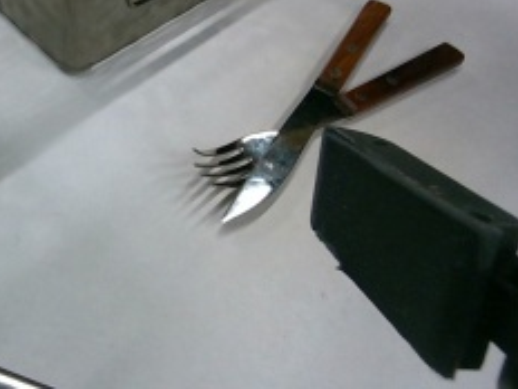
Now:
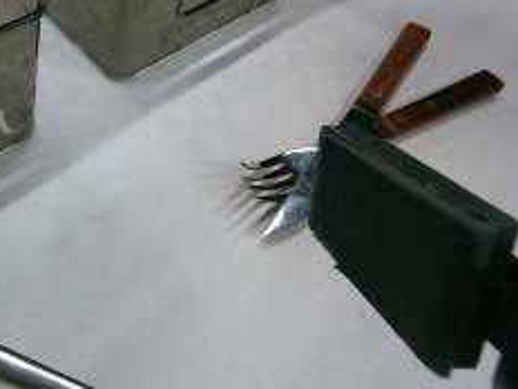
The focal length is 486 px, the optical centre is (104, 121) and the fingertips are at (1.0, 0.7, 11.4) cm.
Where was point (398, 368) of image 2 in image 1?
[359, 347]
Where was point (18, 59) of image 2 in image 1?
out of view
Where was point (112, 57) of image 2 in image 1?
[66, 51]
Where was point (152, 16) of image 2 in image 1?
[101, 8]
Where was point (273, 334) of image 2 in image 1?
[231, 321]
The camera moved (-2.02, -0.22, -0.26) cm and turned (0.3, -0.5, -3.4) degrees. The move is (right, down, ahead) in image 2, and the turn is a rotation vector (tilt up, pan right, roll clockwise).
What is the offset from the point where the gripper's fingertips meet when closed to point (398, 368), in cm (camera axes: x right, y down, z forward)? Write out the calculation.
Same point in image 1: (359, 347)
Lens distortion: small
Without the rotation = (359, 347) rotated by (-0.3, 0.5, 3.4) degrees = (351, 366)
Parallax in x = 351 - 398 = -47 px
Pixels from centre = 351 - 104 = 247 px
Depth = (focal length * move right - pixels from centre * move ahead) / parallax = (486 * (-2.02) - 247 * (-0.26)) / (-47) = (-981.72 - (-64.22)) / (-47) = -917.5 / (-47) = 19.5 cm
Right of the camera = (x - centre x) * depth / focal length = (398 - 104) * 19.5 / 486 = 11.8 cm
Down from the camera = (y - centre y) * depth / focal length = (368 - 121) * 19.5 / 486 = 9.9 cm
From the fingertips = (right, down, depth) - fingertips = (11.8, 9.9, 19.5) - (1.0, 0.7, 11.4) = (10.8, 9.2, 8.1) cm
Would closing now pinch that exact spot? no
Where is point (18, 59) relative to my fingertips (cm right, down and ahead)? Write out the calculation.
Same point in image 1: out of view, so can't triangulate
Depth by eye: about 18.7 cm
Right of the camera = (x - centre x) * depth / focal length = (18 - 104) * 18.7 / 486 = -3.3 cm
Down from the camera = (y - centre y) * depth / focal length = (59 - 121) * 18.7 / 486 = -2.4 cm
From the fingertips = (right, down, depth) - fingertips = (-3.3, -2.4, 18.7) - (1.0, 0.7, 11.4) = (-4.3, -3.1, 7.3) cm
Would closing now pinch that exact spot? no
